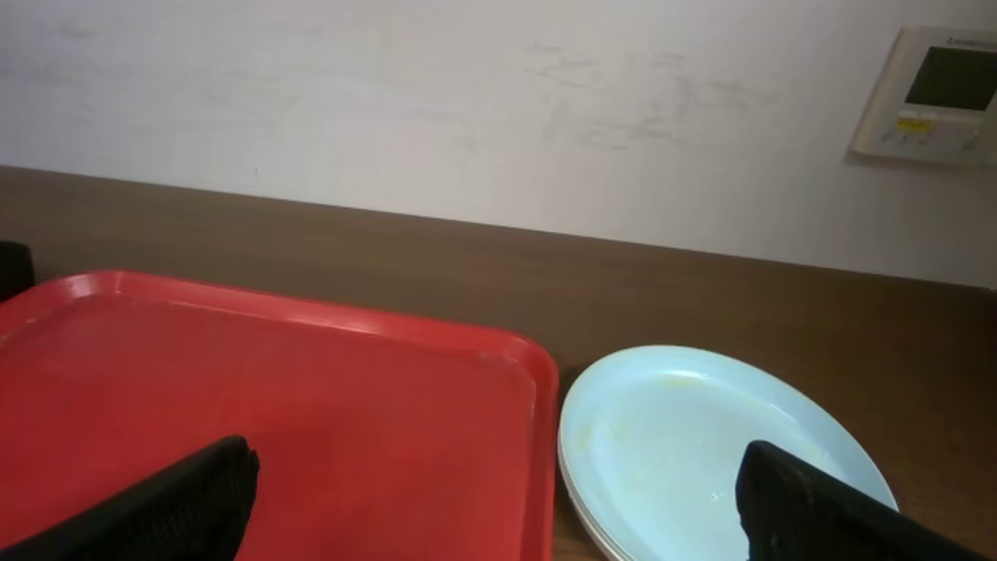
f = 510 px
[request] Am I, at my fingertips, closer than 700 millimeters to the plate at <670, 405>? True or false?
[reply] True.
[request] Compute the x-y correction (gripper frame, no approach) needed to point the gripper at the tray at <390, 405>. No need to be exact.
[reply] Left by 7 centimeters / down by 15 centimeters.
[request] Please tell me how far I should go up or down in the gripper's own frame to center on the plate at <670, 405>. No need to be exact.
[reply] Down by 15 centimeters.
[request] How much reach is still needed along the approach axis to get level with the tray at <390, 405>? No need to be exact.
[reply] 20 centimeters.
